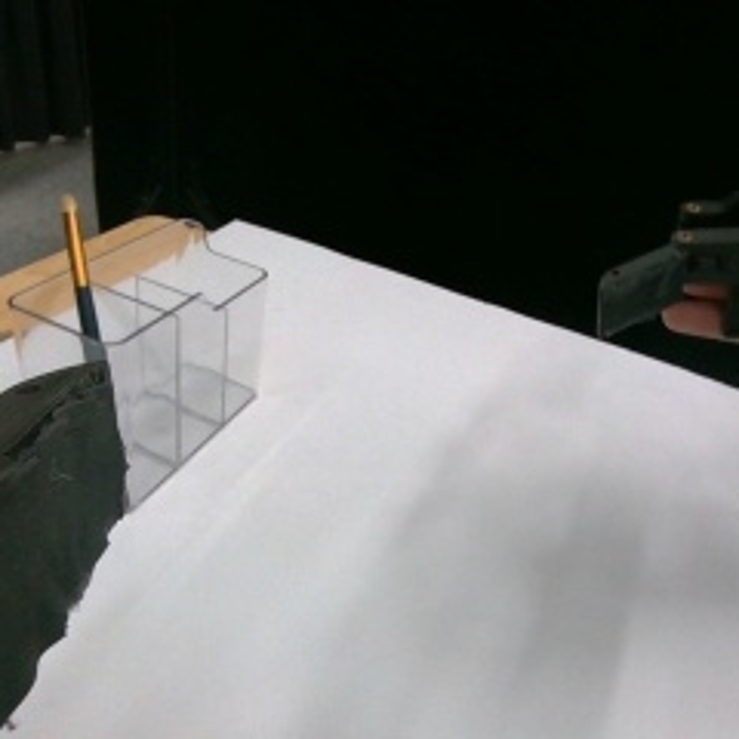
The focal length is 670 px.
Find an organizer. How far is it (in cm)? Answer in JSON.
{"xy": [152, 331], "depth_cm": 29.5}
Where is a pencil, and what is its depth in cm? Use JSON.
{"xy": [87, 315], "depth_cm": 30.4}
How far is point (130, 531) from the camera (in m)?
0.323
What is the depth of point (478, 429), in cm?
43.5
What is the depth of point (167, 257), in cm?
37.4
